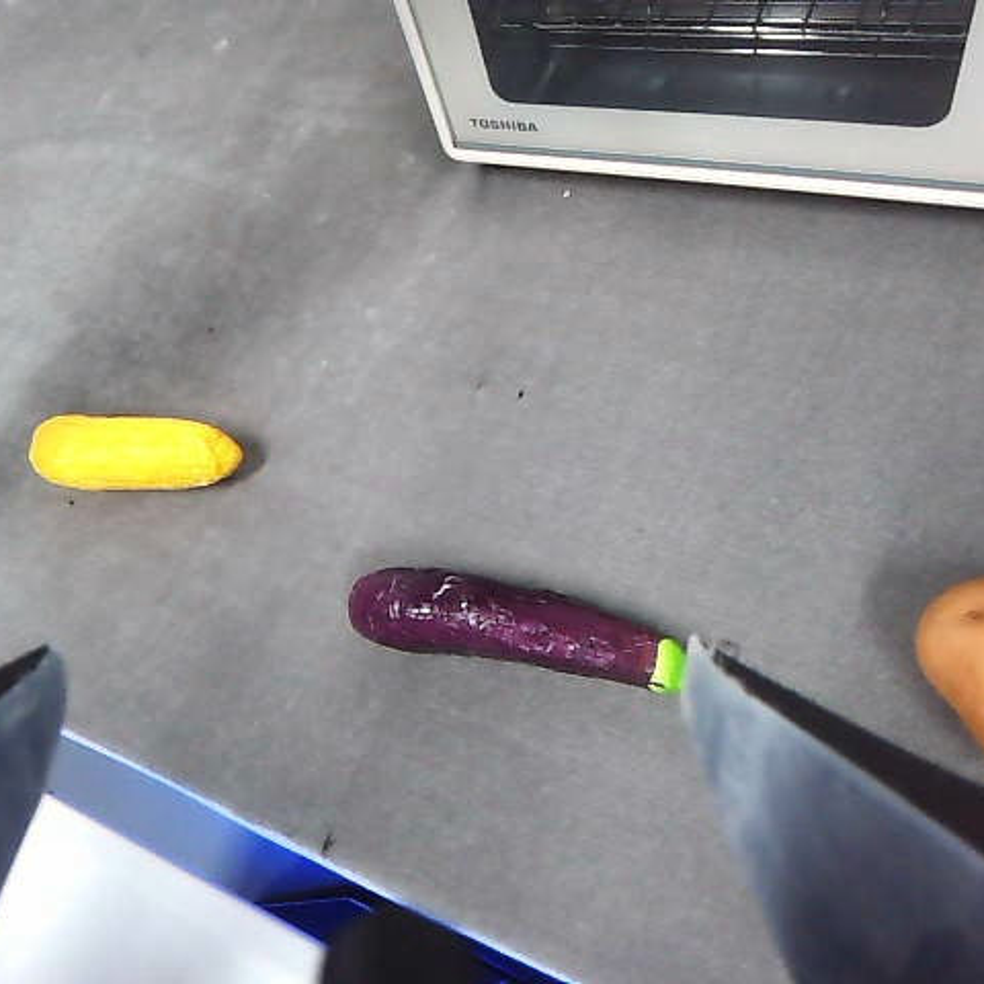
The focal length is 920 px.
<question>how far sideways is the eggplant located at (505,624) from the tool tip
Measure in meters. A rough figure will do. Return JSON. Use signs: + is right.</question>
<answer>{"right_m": 0.05}</answer>
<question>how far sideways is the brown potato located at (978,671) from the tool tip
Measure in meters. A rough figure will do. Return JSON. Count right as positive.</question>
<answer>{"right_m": 0.21}</answer>
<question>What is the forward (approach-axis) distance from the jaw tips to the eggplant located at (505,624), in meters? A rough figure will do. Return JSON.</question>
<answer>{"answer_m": 0.24}</answer>
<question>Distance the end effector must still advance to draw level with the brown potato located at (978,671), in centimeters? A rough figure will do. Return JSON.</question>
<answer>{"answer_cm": 17}</answer>
